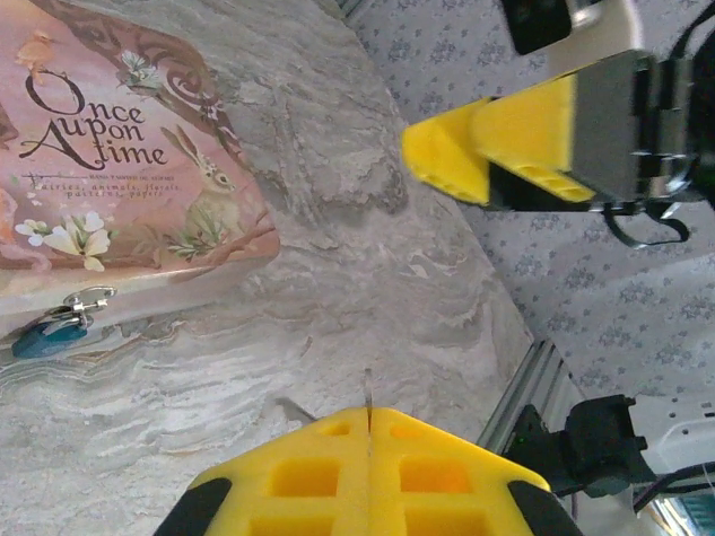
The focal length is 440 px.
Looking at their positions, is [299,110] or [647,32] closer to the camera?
[299,110]

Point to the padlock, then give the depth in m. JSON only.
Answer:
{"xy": [50, 337], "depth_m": 0.224}

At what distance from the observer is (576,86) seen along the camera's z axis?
16.1cm

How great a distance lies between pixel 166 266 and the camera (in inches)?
9.11

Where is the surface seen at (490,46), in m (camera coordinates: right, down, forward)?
(0.224, -0.372, 0.737)

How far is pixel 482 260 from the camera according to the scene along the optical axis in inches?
29.15

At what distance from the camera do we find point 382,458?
0.228ft

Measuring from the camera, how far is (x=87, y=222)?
21.3cm

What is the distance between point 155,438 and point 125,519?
4.5 cm

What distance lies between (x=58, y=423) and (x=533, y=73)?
0.766 metres

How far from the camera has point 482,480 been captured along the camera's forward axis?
6.3 cm

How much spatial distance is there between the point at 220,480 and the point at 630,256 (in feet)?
2.579

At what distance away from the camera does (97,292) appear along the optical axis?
0.207 m

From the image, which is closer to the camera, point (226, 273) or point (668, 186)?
point (668, 186)

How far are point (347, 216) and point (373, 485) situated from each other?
467 mm

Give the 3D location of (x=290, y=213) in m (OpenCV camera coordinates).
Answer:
(-0.068, -0.055, 0.452)

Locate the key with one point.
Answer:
(367, 389)

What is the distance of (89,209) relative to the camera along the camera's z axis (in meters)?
0.217

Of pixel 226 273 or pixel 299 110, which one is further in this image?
pixel 299 110
